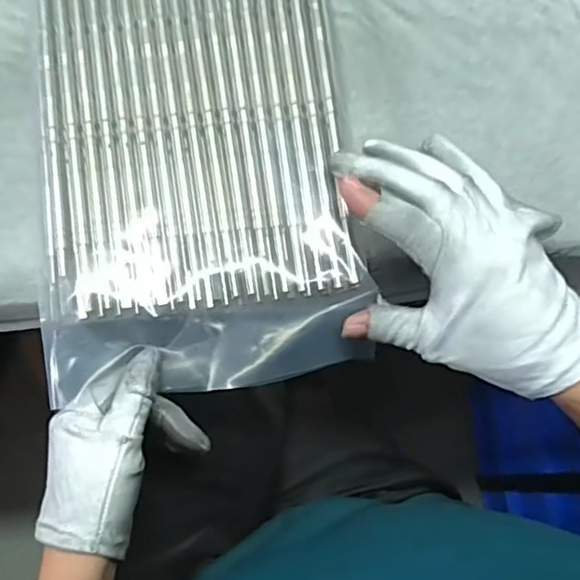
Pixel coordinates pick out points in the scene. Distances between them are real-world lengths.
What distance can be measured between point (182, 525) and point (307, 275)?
0.628 feet

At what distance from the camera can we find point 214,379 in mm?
333

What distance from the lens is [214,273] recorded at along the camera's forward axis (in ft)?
1.078

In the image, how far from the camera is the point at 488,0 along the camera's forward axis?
425 millimetres

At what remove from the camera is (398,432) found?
1113 mm

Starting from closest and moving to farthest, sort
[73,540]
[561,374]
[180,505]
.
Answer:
[73,540], [561,374], [180,505]

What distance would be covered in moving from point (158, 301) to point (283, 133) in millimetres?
122

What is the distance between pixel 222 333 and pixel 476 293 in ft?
0.439

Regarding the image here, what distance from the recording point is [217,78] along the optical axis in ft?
1.203

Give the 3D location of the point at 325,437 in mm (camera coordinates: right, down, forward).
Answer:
(27, 119, 470)

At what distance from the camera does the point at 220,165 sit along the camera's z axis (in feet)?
1.143

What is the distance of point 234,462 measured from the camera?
39.1 centimetres

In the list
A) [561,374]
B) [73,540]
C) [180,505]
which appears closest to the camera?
[73,540]

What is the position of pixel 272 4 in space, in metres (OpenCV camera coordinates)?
(-0.014, -0.170, 0.390)

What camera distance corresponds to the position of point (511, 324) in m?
0.309

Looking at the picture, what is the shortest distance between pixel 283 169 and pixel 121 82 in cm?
11.0

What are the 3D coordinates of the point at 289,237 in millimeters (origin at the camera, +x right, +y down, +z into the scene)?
(-2, -27, 338)

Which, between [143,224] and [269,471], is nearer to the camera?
[143,224]

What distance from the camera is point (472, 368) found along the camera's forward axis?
326mm

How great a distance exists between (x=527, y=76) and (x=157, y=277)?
259mm

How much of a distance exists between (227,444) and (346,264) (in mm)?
146

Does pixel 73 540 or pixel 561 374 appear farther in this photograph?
pixel 561 374

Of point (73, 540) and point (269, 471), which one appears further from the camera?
point (269, 471)
